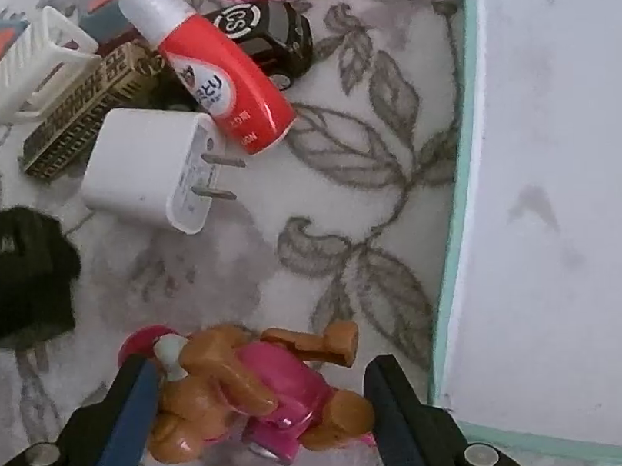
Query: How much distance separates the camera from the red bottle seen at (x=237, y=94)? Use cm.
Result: Looking through the camera, the red bottle seen at (x=237, y=94) is about 15.1 cm away.
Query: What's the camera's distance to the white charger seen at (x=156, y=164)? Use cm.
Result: The distance between the lens and the white charger seen at (x=156, y=164) is 15.8 cm.
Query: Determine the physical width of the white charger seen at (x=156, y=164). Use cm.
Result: From the image, the width of the white charger seen at (x=156, y=164) is estimated at 4.8 cm.
